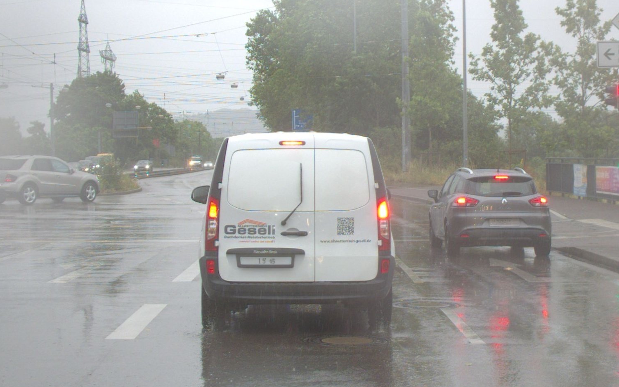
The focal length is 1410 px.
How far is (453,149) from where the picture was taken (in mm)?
78991

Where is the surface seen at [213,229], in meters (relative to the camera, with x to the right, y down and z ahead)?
(-0.84, 0.31, 12.41)

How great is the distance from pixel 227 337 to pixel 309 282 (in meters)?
0.86

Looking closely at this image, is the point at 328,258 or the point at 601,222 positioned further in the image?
the point at 601,222

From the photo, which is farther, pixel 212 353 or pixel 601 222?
pixel 601 222

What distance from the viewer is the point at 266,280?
12.3 metres

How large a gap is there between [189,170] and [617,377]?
21662mm

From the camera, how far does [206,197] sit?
15.0 m

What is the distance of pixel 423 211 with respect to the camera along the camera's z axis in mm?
12309

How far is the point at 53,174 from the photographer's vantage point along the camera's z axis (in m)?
50.9

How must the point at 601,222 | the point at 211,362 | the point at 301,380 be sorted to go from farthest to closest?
the point at 601,222, the point at 211,362, the point at 301,380

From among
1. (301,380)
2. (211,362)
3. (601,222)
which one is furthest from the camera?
(601,222)

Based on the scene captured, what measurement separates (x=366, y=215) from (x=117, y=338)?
239 centimetres

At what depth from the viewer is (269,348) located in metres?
12.2

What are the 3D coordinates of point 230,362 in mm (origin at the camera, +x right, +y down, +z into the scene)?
(-680, 1443, 12213)

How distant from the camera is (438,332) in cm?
1241

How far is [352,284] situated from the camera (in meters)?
12.3

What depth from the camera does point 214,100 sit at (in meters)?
12.3

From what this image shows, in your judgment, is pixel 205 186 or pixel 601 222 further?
pixel 601 222

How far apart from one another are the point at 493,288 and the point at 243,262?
11068 millimetres

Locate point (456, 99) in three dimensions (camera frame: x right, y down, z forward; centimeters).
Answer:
(752, -479, 7227)

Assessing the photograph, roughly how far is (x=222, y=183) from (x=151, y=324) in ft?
5.21

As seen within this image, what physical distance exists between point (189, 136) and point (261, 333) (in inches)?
71.2
